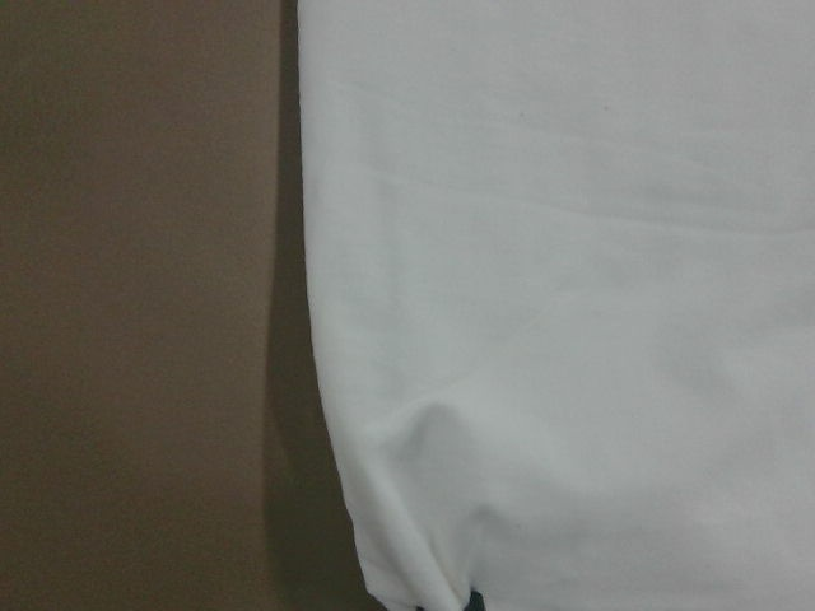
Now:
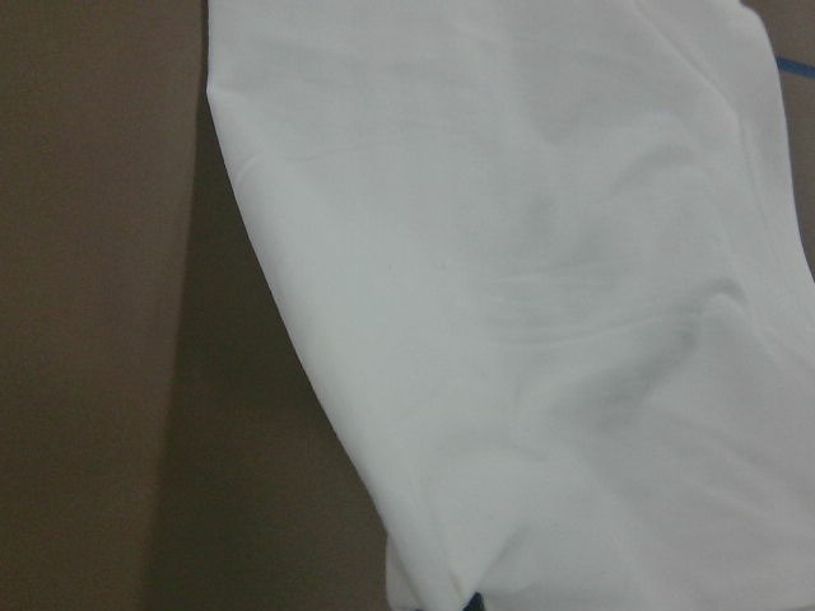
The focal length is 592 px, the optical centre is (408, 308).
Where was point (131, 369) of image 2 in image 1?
[209, 399]
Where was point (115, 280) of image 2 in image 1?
[185, 261]
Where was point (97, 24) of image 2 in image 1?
out of view
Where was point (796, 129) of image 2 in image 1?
out of view
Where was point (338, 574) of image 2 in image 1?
out of view
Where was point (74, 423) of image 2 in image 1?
[122, 483]
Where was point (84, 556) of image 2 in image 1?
out of view
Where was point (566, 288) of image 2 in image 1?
out of view
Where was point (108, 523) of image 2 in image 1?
out of view
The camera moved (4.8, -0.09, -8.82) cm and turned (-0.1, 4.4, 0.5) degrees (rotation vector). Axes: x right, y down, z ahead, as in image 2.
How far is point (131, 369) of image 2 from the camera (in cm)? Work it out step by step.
Match in image 1: (209, 399)
Lens distortion: small
Without the rotation = (209, 399) rotated by (0.1, -4.4, -0.5) degrees = (158, 403)
Shift in y = 403 - 369 = 34 px
Pixels from centre = 403 - 308 = 95 px
Depth = (focal length · move down - pixels from centre · move ahead) / shift = (592 · (-0.09) - 95 · (-8.82)) / 34 = (-53.28 - (-837.9)) / 34 = 784.62 / 34 = 23.1 cm
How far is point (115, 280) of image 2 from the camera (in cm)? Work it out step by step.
Match in image 1: (185, 261)
Lens distortion: small
Without the rotation = (185, 261) rotated by (0.1, -4.4, -0.5) degrees = (131, 261)
Shift in y = 261 - 280 = -19 px
Pixels from centre = 261 - 308 = -47 px
Depth = (focal length · move down - pixels from centre · move ahead) / shift = (592 · (-0.09) - (-47) · (-8.82)) / (-19) = (-53.28 - 414.54) / (-19) = -467.82 / (-19) = 24.6 cm
